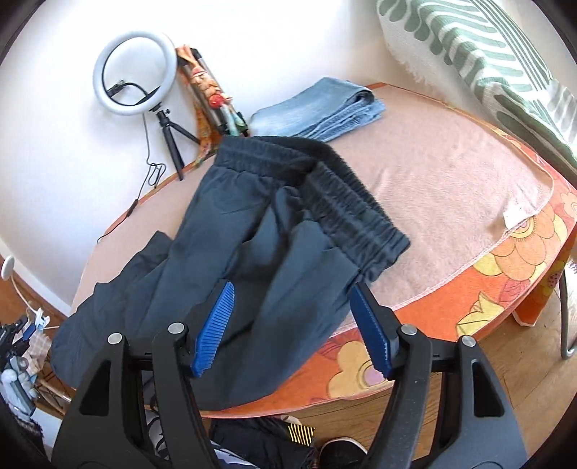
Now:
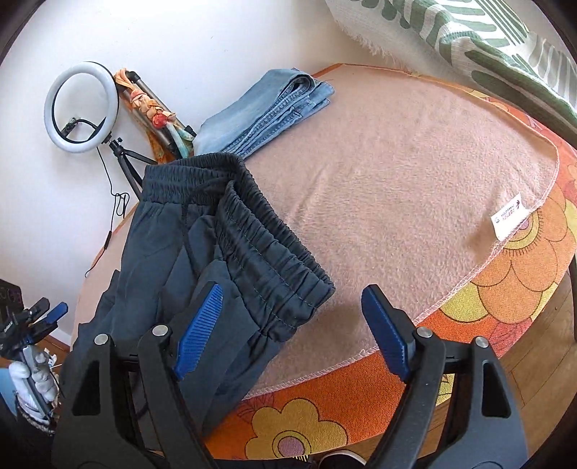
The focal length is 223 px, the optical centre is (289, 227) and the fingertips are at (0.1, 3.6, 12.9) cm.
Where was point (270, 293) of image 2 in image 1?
[367, 243]
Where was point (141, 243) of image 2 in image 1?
[213, 203]
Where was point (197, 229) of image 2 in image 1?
[280, 197]
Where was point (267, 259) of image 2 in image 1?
[362, 220]
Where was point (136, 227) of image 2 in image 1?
[207, 188]
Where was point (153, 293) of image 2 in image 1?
[227, 247]
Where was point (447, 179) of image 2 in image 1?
[474, 188]
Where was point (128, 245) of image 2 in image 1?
[197, 203]
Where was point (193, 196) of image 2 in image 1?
[271, 170]
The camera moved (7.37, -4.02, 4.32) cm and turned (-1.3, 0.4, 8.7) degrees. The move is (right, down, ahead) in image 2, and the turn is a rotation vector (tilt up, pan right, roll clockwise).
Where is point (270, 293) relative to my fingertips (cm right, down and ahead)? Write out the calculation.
Match in image 1: (367, 243)
Lens distortion: small
Without the rotation = (367, 243) rotated by (1.3, -0.4, -8.7) degrees = (366, 226)
Parallax in x = 366 - 270 = 96 px
Pixels from centre = 366 - 289 = 77 px
Depth = (focal length * move right - pixels from centre * move ahead) / parallax = (223 * 7.37 - 77 * 4.32) / 96 = (1643.51 - 332.64) / 96 = 1310.87 / 96 = 13.7 cm
Right of the camera ~ -1.2 cm
Down from the camera ~ 4.2 cm
Offset = (right, down, depth) - fingertips = (-1.2, 4.2, 13.7) - (0.1, 3.6, 12.9) = (-1.3, 0.6, 0.8) cm
Would closing now pinch that exact spot? maybe
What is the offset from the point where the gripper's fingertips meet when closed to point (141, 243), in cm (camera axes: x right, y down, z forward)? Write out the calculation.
Match in image 1: (213, 203)
Lens distortion: too large to triangulate
Estimated depth ~ 21.0 cm
Right of the camera ~ -16.7 cm
Down from the camera ~ 1.8 cm
Offset = (right, down, depth) - fingertips = (-16.7, 1.8, 21.0) - (0.1, 3.6, 12.9) = (-16.8, -1.8, 8.1) cm
Would closing now pinch that exact spot? no
